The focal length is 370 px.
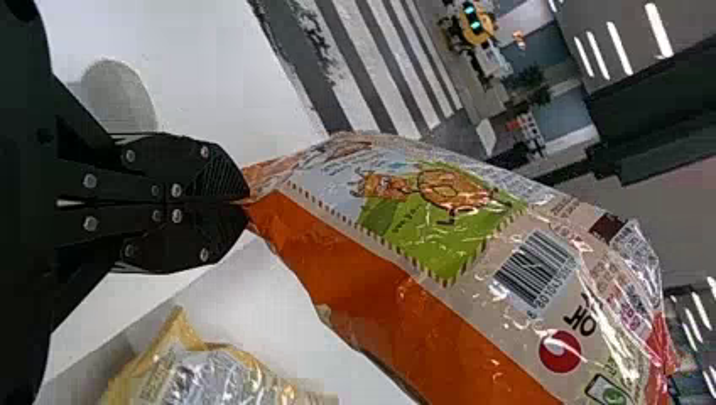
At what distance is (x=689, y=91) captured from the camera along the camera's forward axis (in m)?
1.055

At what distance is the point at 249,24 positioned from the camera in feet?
1.707

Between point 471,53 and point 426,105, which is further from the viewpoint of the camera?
point 471,53

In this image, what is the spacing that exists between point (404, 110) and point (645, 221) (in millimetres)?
2152

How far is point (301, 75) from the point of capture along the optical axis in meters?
2.108

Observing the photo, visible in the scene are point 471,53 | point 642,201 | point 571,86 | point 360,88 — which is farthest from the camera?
point 571,86

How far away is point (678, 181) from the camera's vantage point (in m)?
1.688

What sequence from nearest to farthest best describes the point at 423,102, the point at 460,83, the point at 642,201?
the point at 642,201, the point at 423,102, the point at 460,83

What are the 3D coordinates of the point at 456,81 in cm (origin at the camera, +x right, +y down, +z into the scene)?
(155.5, -199.4, 611.9)

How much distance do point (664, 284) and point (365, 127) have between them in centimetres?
192.0

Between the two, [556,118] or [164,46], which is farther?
[556,118]

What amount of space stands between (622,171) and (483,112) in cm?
535.8

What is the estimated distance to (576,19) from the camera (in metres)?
8.838

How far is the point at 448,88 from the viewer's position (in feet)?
17.882

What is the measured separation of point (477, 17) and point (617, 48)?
9.435 ft

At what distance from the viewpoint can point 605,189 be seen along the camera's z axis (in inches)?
71.69

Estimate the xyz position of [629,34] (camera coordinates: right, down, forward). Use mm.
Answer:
(4320, -2714, 5918)

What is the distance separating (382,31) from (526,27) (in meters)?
10.229

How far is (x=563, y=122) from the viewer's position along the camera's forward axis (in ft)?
39.801

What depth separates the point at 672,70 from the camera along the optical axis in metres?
1.090

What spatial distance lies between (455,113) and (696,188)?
381.1 centimetres

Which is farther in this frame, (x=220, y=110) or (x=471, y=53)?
(x=471, y=53)

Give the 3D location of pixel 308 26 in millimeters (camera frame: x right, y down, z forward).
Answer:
(-365, -1150, 2400)
